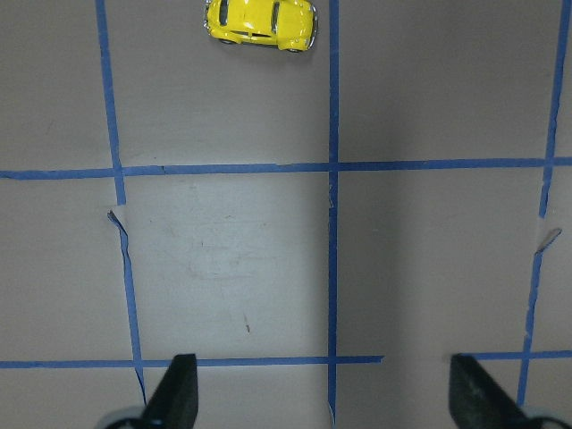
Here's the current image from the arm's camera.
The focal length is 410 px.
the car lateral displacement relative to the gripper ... Left 1.8 centimeters.
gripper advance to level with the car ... 27.6 centimeters.
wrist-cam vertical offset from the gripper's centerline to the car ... Up 22.1 centimeters.
